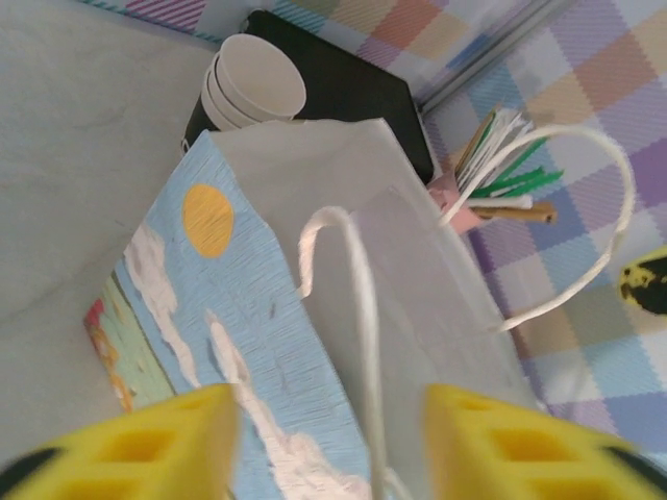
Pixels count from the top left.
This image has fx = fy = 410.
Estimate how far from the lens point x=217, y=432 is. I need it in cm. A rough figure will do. 8
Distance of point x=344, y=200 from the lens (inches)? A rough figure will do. 10
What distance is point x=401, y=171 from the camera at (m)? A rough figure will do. 0.23
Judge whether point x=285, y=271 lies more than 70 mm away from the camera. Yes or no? yes
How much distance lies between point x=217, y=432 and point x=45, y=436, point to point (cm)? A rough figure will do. 30
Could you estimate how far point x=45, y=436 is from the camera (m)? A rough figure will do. 0.29
